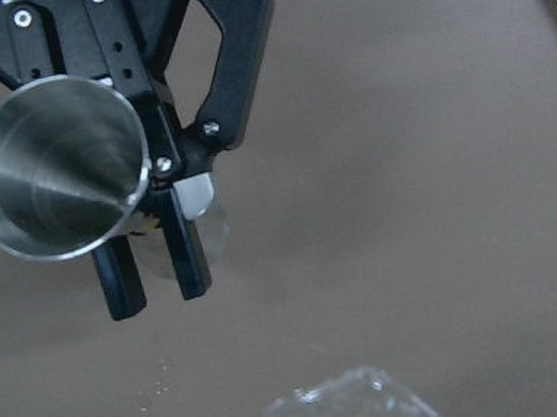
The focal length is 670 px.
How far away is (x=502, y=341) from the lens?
0.315 metres

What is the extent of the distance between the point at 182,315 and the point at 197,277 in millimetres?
135

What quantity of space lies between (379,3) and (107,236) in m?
0.312

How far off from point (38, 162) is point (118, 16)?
5.1 cm

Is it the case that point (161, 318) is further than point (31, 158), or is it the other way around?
point (161, 318)

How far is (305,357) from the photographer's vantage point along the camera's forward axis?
32.0 centimetres

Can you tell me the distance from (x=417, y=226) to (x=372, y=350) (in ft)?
0.227

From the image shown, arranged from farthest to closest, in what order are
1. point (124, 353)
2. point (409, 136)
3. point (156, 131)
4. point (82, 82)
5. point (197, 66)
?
point (197, 66)
point (409, 136)
point (124, 353)
point (156, 131)
point (82, 82)

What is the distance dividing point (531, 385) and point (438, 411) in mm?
43

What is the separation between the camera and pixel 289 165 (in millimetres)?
374

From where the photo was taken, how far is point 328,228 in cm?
35.3

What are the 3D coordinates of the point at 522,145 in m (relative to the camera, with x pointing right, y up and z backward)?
(0.133, 0.034, -0.364)

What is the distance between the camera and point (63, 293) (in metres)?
0.350

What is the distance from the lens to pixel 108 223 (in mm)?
191

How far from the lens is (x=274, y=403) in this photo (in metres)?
0.312

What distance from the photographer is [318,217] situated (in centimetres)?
35.6

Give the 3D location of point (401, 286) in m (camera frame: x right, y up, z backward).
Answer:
(0.060, -0.038, -0.333)

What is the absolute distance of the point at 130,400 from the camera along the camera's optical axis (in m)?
0.319

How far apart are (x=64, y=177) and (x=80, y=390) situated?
0.166m

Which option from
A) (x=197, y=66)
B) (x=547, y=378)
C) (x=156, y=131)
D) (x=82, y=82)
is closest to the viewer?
(x=82, y=82)

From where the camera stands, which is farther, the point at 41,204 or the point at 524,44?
the point at 524,44

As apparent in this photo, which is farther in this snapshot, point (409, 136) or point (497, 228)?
point (409, 136)

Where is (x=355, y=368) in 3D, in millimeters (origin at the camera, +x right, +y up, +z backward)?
(35, -73, -316)
